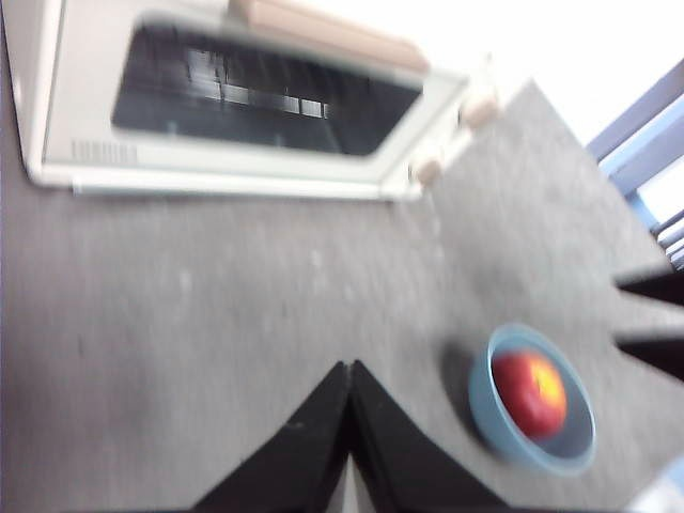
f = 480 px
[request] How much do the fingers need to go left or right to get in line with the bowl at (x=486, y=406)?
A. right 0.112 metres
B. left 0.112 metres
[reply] A
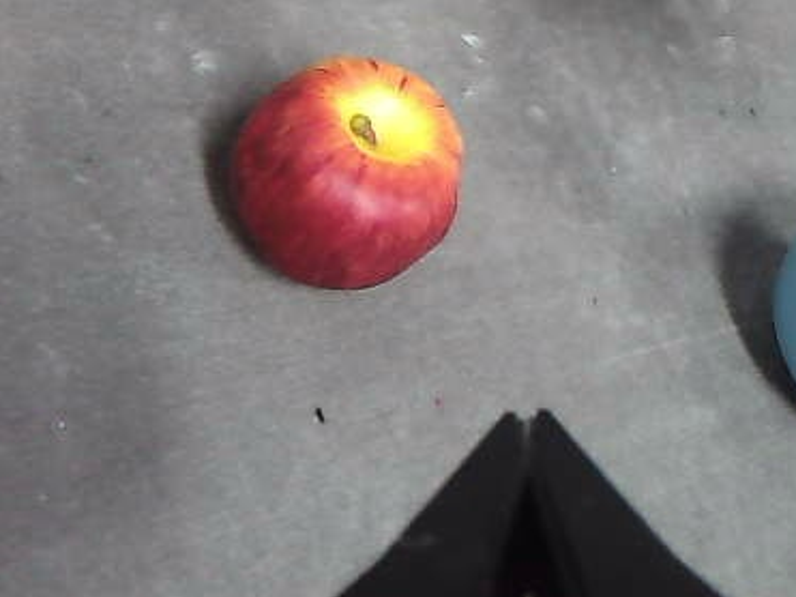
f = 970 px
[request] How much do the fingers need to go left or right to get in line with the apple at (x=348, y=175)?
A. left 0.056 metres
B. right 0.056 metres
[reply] A
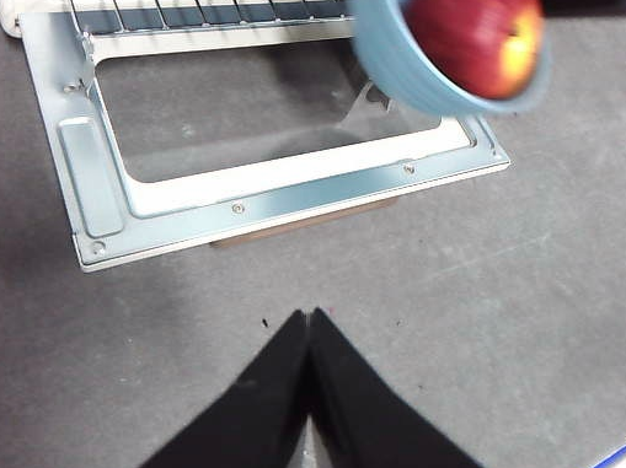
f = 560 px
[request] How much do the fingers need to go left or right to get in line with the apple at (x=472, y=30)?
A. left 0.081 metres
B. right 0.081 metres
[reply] B
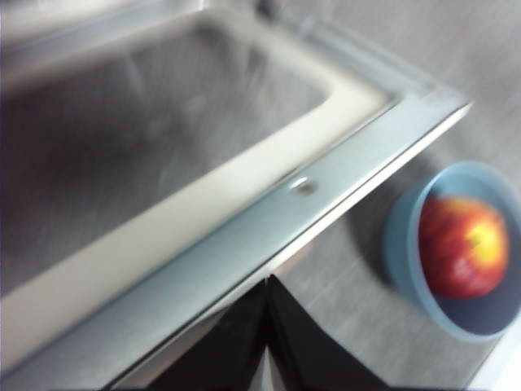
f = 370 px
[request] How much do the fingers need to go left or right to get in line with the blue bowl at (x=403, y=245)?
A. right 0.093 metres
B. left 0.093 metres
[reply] A
